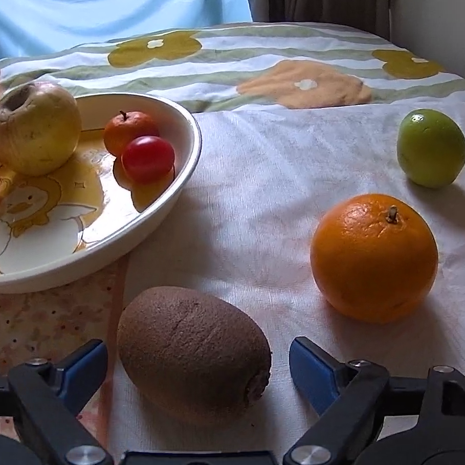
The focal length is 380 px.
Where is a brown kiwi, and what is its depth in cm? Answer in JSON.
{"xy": [193, 353], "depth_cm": 13.0}
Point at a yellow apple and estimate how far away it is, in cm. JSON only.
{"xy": [34, 127], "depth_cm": 22.3}
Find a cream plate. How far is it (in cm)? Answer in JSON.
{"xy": [116, 238], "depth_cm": 16.9}
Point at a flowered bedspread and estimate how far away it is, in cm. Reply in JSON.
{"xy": [257, 58], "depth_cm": 86.2}
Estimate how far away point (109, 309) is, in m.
0.187
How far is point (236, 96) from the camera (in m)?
0.739
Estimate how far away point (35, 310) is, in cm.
19.0
